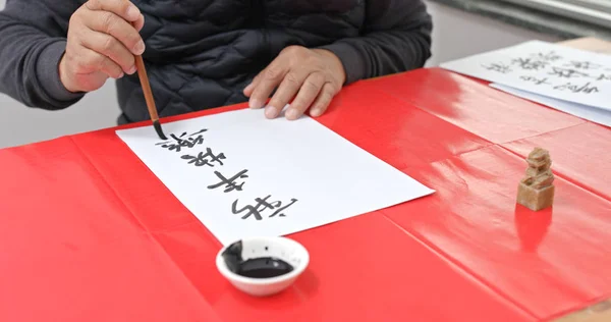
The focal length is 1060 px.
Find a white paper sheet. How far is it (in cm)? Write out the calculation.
Location: (270, 173)
Edge pixels: (117, 133), (432, 192)
Size in the image = sqrt((432 - 117)^2 + (192 - 133)^2) = 320 px
Actual size: about 35.0 cm
Depth = focal length * actual size / size in the image = 1060 * 35.0 / 320 = 115.9 cm
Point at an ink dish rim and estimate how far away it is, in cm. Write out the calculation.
Location: (264, 279)
Edge pixels: (217, 268), (309, 259)
Size in the image = sqrt((309 - 217)^2 + (268 - 259)^2) = 92 px
Actual size: about 8.2 cm
Depth = focal length * actual size / size in the image = 1060 * 8.2 / 92 = 94.5 cm
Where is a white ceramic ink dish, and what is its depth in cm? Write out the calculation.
Location: (262, 251)
Edge pixels: (221, 274), (309, 255)
Size in the image = sqrt((309 - 221)^2 + (274 - 255)^2) = 90 px
Actual size: about 8.1 cm
Depth = focal length * actual size / size in the image = 1060 * 8.1 / 90 = 95.4 cm
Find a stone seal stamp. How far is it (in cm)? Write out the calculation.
Location: (537, 181)
Edge pixels: (534, 210), (541, 148)
Size in the image = sqrt((541 - 534)^2 + (210 - 148)^2) = 62 px
Actual size: about 6.4 cm
Depth = focal length * actual size / size in the image = 1060 * 6.4 / 62 = 109.4 cm
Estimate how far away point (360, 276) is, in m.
0.970
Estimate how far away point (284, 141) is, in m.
1.263
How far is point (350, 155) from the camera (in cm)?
121.7
